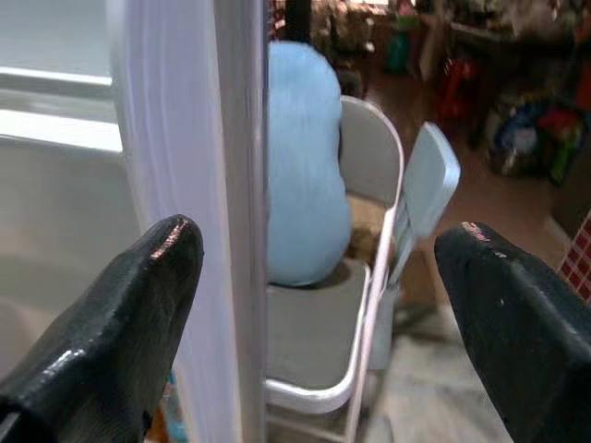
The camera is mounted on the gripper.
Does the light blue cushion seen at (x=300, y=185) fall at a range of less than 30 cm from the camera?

No.

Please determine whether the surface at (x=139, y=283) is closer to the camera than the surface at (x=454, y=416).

Yes.

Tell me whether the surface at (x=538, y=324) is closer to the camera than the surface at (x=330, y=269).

Yes.

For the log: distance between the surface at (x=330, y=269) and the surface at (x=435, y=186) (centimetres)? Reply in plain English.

~27 cm

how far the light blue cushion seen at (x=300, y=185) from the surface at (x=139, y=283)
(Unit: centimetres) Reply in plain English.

roughly 60 cm

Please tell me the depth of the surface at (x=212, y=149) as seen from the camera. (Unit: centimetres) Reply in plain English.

27 cm.

